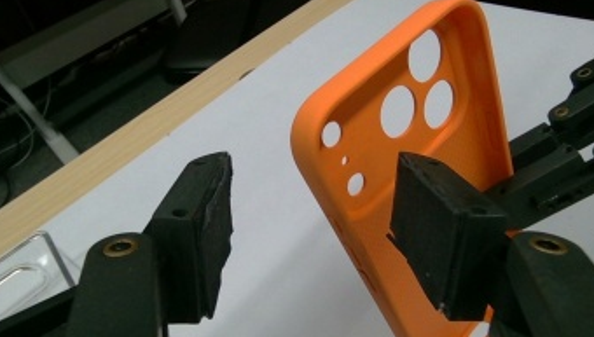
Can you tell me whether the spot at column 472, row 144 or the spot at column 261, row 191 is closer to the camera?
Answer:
The spot at column 472, row 144.
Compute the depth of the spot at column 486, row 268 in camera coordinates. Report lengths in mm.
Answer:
75 mm.
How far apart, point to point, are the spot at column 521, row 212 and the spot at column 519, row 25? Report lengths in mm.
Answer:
396 mm.
